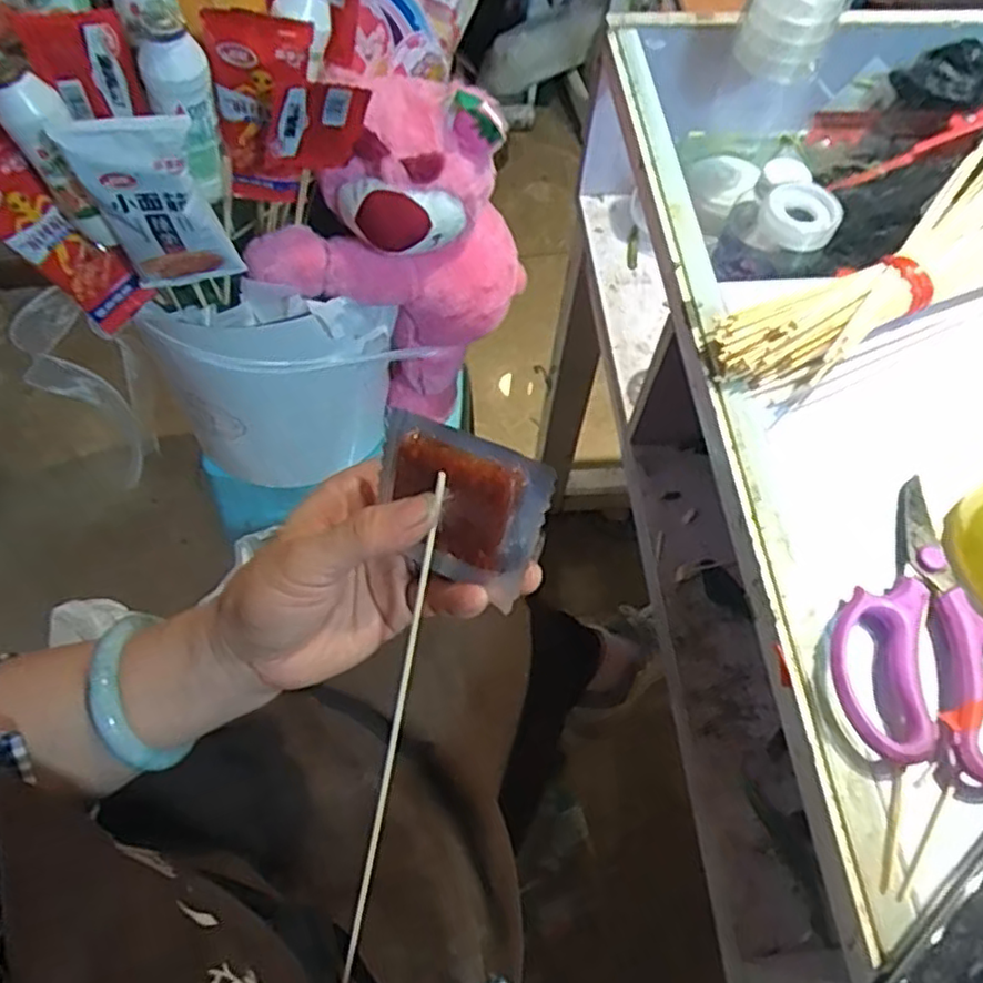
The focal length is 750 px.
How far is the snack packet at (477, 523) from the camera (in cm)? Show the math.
Edges: (381, 465), (540, 545)
Actual size ≈ 6.6 cm
Apparent size = √((540 − 381)² + (545 − 465)²) = 178 px
Depth = focal length × actual size ÷ apparent size = 750 × 6.6 ÷ 178 = 27.8 cm
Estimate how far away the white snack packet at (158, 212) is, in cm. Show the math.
Edges: (114, 119), (178, 286)
Actual size ≈ 11.6 cm
Apparent size = √((178 − 114)² + (286 − 119)²) = 179 px
Depth = focal length × actual size ÷ apparent size = 750 × 11.6 ÷ 179 = 48.6 cm
